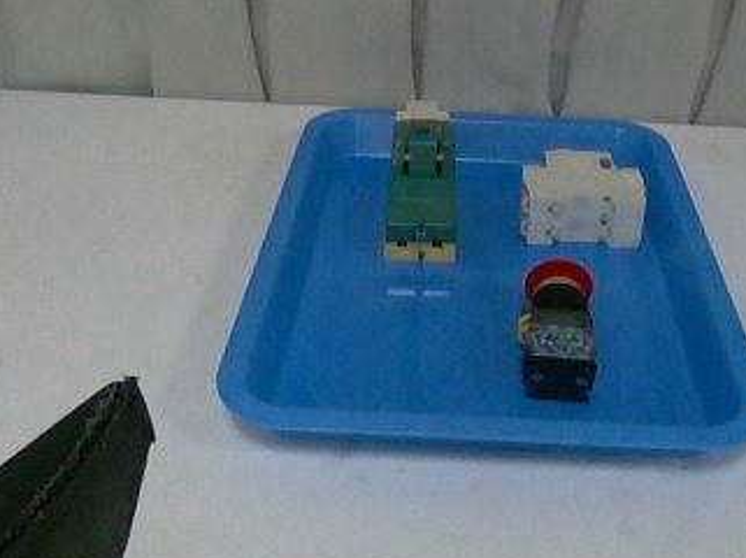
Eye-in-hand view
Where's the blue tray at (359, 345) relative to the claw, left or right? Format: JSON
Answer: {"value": "left"}
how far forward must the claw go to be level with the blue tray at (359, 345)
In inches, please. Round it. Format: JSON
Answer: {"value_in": 12}
